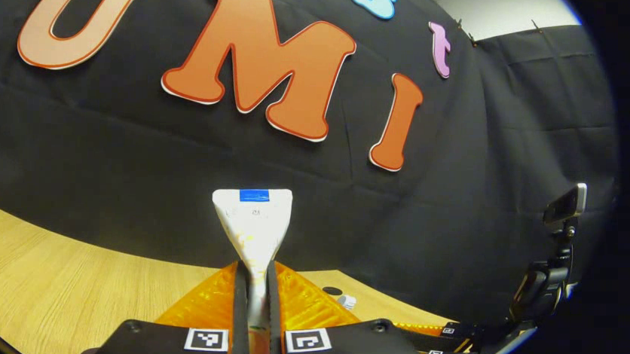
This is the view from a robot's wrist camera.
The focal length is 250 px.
How far from the surface at (133, 132) is the surface at (154, 241)? Reply in plain English.
=> From the surface at (154, 241) to the surface at (133, 132) it is 0.258 metres.
Compare the surface at (163, 180) with the surface at (283, 283): which one is closer to the camera? Reply in plain English.
=> Between the surface at (163, 180) and the surface at (283, 283), the one more in the foreground is the surface at (283, 283).
Work out how far the surface at (184, 152) is from the camera's viewpoint. Reply in plain English.
=> From the look of it, the surface at (184, 152) is 0.402 metres from the camera.
